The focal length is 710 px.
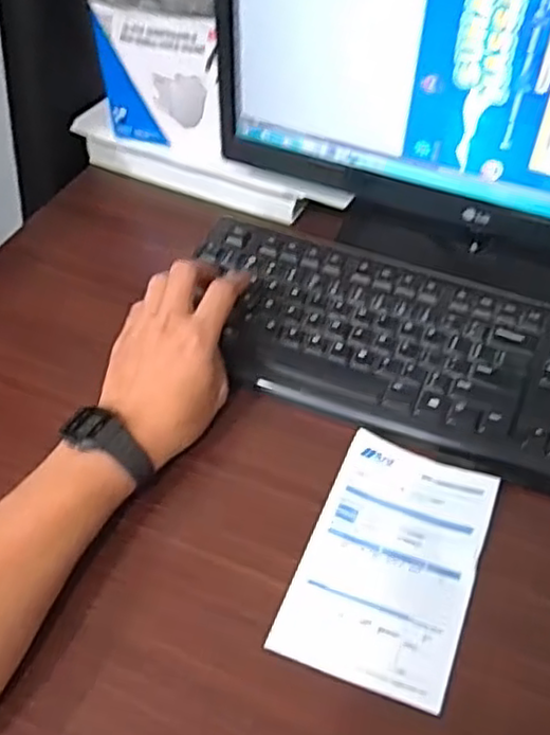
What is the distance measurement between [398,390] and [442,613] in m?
0.16

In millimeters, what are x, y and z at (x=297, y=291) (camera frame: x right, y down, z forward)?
(19, -60, 575)

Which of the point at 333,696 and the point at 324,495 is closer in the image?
the point at 333,696

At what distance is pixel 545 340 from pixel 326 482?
0.20m

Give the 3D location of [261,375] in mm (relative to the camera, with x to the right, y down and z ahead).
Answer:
(-9, 7, 541)

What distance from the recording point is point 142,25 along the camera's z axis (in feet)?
1.93

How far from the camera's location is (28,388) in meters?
0.56

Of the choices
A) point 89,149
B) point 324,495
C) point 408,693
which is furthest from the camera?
point 89,149

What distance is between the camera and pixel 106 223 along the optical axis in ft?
2.25

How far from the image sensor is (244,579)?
442 millimetres

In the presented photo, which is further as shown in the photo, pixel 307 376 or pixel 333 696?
pixel 307 376

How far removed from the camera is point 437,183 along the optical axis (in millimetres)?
541

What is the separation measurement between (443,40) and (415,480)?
29.4cm

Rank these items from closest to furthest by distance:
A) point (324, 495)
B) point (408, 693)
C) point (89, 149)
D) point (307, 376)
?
1. point (408, 693)
2. point (324, 495)
3. point (307, 376)
4. point (89, 149)

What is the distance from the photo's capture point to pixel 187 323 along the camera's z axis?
48.5 cm

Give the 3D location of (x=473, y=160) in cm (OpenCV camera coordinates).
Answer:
(14.5, -15.0, 51.9)

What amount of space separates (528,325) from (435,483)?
0.507 ft

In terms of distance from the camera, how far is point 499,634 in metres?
0.41

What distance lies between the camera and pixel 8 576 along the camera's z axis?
1.305 feet

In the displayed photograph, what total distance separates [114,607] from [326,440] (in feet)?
0.58

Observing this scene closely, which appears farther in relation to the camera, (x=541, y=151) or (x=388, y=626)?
(x=541, y=151)

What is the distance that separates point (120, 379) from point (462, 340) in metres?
0.26

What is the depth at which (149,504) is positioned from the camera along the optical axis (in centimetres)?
47.7
